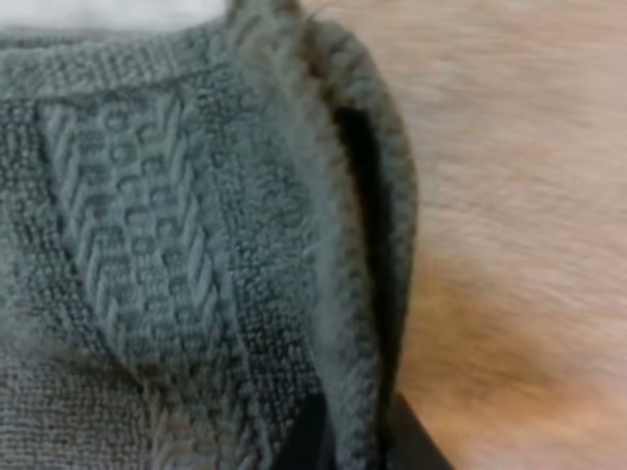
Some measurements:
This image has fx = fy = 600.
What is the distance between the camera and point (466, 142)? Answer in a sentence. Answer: Looking through the camera, point (466, 142) is about 14.6 cm away.
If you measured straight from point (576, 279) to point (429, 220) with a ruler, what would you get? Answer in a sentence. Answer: The actual distance between point (576, 279) and point (429, 220) is close to 4.1 cm.
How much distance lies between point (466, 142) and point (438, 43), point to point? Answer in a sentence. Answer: Point (466, 142) and point (438, 43) are 2.4 cm apart.
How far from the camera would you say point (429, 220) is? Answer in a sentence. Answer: The depth of point (429, 220) is 15.0 cm.
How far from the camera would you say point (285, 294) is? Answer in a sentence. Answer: The distance from the camera to point (285, 294) comes out to 13.4 cm.
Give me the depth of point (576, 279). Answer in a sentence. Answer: In this image, the depth of point (576, 279) is roughly 15.3 cm.
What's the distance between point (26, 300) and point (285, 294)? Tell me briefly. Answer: Straight-line distance, point (26, 300) to point (285, 294): 6.2 cm.
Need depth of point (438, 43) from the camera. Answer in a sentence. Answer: The camera sees point (438, 43) at a depth of 14.1 cm.
